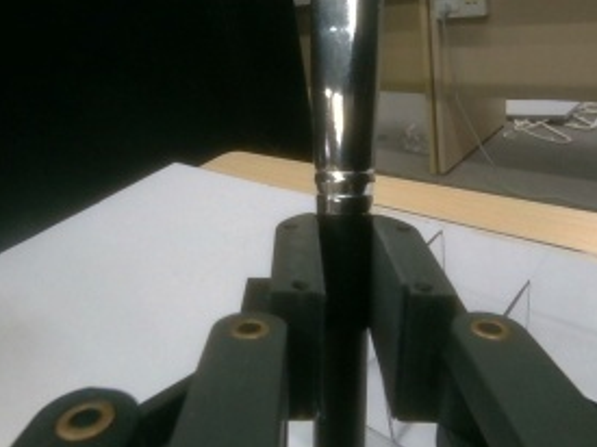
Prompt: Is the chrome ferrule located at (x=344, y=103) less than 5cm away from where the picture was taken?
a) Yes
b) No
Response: b) No

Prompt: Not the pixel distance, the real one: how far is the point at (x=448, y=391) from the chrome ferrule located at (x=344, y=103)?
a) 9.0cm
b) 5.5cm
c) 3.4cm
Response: b) 5.5cm

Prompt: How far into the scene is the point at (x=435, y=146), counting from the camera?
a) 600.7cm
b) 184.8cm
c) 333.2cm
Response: b) 184.8cm

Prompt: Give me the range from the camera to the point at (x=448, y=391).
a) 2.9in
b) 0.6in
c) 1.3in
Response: a) 2.9in

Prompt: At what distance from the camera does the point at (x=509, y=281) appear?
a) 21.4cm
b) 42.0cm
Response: a) 21.4cm

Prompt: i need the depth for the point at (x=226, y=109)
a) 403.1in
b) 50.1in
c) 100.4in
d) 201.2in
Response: b) 50.1in

